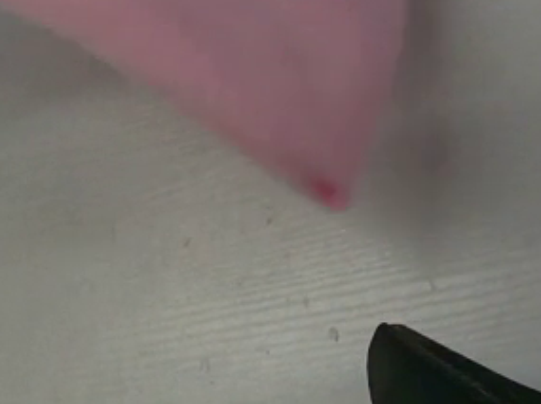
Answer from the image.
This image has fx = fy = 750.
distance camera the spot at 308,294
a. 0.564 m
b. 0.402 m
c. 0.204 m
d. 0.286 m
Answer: d. 0.286 m
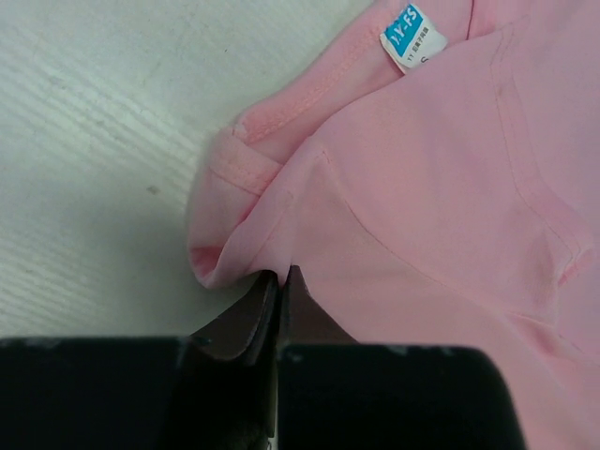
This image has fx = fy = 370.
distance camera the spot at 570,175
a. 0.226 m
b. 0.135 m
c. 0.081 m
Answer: a. 0.226 m
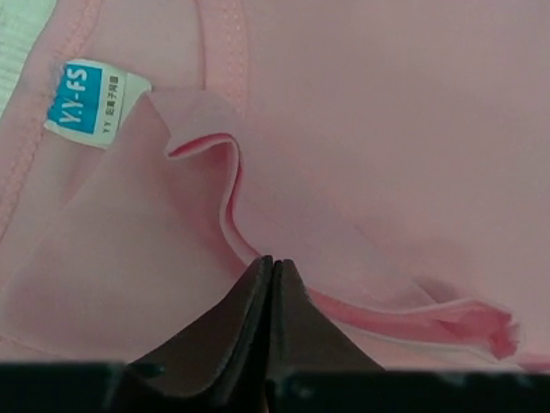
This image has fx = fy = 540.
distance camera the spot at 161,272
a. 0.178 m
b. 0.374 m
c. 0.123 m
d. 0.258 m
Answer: a. 0.178 m
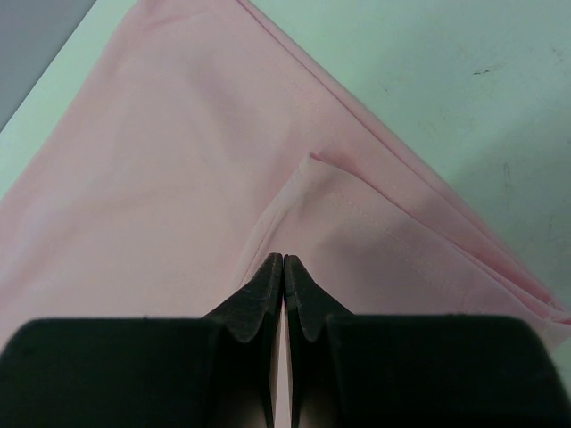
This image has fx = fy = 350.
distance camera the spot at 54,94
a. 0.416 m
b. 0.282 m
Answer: b. 0.282 m
